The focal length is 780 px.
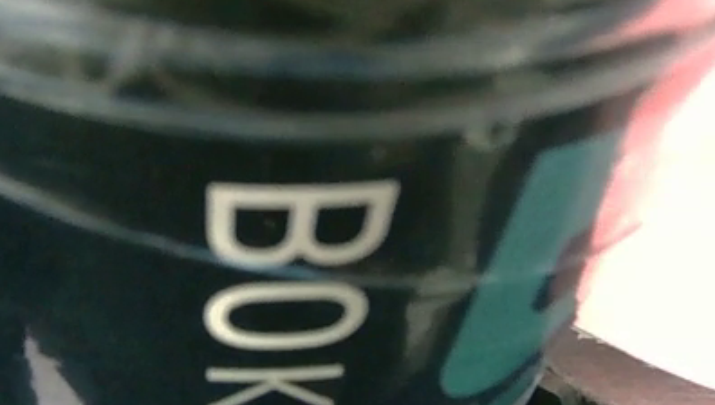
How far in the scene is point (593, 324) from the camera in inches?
11.58

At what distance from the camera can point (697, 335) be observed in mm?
279

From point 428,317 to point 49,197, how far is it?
28 mm

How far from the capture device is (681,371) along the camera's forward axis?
0.914 ft

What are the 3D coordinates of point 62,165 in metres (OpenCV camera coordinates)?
(-0.018, -0.002, 0.045)

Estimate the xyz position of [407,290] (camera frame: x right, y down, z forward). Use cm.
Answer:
(0.3, 0.6, 5.6)

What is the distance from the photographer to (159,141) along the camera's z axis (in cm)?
4.4

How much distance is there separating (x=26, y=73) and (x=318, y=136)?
1.7cm

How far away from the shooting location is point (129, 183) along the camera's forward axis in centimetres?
4.6

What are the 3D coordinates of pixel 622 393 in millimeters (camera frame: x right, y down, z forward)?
(25, 18, 81)

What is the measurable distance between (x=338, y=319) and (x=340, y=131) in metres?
0.015

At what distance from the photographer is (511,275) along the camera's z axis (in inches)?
2.34

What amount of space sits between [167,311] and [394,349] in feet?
0.057

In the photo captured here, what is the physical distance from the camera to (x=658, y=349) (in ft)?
0.929

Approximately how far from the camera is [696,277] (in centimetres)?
28.4

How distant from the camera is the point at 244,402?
2.33 inches
